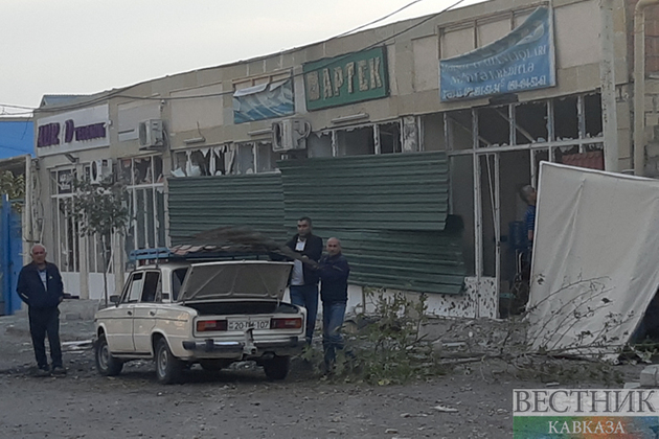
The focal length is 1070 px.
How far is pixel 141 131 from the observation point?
83.0ft

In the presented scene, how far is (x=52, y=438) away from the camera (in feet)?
30.9

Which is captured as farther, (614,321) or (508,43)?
(508,43)

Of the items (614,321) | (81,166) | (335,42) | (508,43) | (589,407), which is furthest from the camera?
(81,166)

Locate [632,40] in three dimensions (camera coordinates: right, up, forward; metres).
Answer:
(4.17, 2.47, 14.73)

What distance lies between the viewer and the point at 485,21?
16984 millimetres

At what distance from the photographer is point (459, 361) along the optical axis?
39.8 ft

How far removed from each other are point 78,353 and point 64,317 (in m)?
7.06

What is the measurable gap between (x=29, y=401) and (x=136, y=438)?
3.14 m

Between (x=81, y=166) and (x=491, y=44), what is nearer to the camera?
(x=491, y=44)

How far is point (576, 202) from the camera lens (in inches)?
508

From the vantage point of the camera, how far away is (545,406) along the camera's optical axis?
9516 mm

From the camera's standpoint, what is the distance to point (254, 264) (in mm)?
12484

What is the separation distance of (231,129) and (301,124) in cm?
280

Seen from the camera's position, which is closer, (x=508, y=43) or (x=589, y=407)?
(x=589, y=407)

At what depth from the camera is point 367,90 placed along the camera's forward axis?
763 inches

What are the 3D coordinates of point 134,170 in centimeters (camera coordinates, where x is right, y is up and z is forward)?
(-489, 122, 2678)

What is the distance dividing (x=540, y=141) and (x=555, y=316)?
4.48 metres

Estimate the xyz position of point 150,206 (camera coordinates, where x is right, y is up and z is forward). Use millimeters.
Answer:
(-4426, 323, 26375)

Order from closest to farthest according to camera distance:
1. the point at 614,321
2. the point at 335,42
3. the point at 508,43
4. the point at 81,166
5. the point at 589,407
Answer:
1. the point at 589,407
2. the point at 614,321
3. the point at 508,43
4. the point at 335,42
5. the point at 81,166

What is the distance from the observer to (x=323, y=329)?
42.8 feet

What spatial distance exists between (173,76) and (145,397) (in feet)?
46.6

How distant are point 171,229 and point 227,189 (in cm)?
246
